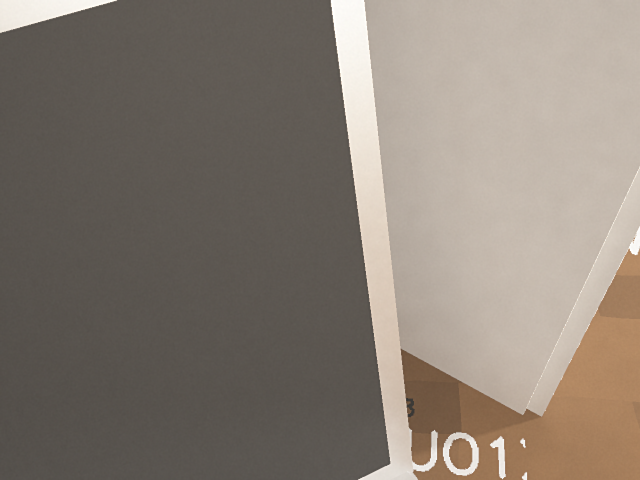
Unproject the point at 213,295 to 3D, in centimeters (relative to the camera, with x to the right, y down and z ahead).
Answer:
(-2.9, 1.5, 22.4)

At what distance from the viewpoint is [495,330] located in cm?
30.1

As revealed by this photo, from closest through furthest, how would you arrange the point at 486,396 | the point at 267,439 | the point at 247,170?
1. the point at 247,170
2. the point at 267,439
3. the point at 486,396

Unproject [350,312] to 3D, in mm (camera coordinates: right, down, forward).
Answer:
(9, 22, 250)

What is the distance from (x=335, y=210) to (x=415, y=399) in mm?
134

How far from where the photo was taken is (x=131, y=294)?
0.213m

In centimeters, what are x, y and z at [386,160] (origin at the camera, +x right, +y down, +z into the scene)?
(2.2, -2.6, 26.9)

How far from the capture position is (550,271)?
262mm

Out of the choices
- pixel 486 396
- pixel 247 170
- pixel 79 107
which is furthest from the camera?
pixel 486 396

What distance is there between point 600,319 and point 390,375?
132 mm

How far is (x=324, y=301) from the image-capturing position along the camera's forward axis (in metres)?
0.243

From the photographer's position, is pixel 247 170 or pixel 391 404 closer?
pixel 247 170

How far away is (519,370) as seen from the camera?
31.0cm

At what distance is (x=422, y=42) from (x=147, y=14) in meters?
0.081

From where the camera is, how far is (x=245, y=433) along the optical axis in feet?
0.840

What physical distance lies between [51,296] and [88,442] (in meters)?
0.051

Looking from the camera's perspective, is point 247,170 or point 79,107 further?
point 247,170

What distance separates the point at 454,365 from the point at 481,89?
143mm

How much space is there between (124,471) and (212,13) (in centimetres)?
13.6

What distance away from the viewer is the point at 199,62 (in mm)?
190

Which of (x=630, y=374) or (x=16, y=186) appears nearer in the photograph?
(x=16, y=186)

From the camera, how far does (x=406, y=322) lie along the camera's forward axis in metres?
0.332

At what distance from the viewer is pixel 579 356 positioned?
13.69 inches
